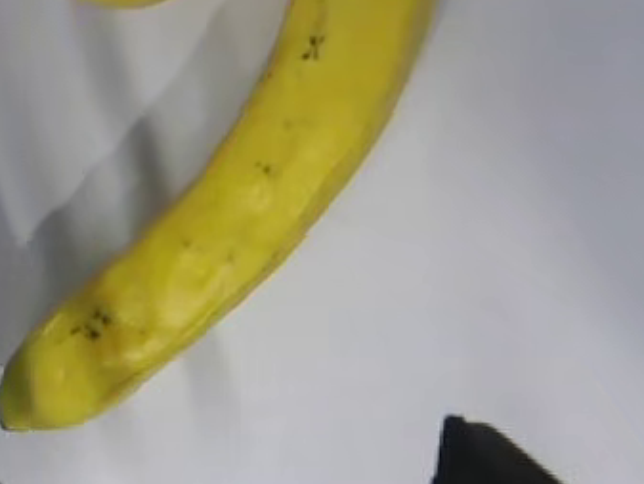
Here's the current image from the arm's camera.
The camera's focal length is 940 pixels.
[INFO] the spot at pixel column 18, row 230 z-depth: 27.8cm
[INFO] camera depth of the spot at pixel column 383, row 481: 28.3cm
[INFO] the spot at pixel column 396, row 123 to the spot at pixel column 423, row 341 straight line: 6.2cm
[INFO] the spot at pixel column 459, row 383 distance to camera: 27.5cm
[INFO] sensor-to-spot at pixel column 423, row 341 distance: 27.4cm
